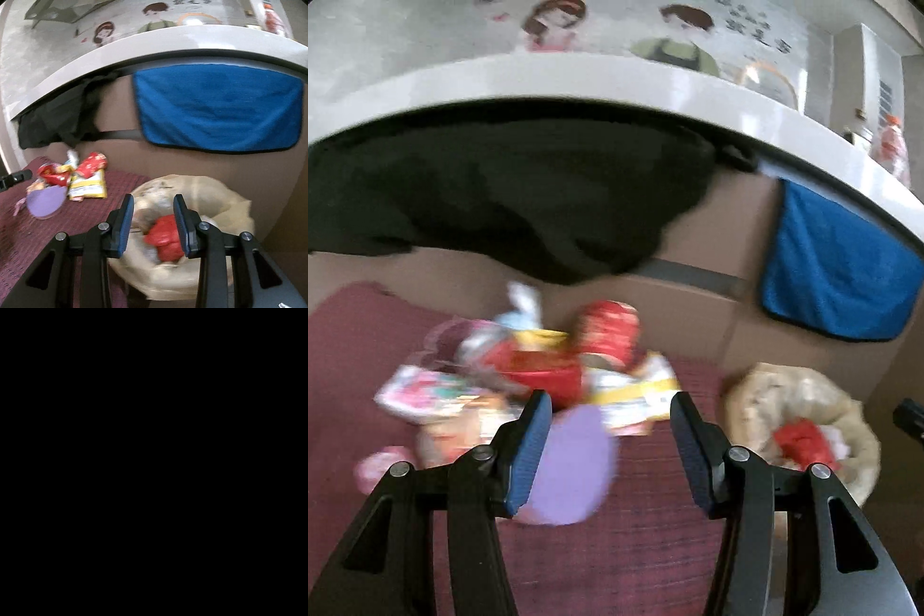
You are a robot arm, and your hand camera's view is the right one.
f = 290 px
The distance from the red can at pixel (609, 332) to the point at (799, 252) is 24 cm.
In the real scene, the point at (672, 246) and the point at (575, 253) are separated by 11 cm, point to point.
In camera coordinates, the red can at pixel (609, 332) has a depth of 30 cm.
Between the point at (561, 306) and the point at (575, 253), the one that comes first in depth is the point at (575, 253).
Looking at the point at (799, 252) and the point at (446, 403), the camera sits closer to the point at (446, 403).
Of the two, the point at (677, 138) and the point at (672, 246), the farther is the point at (672, 246).
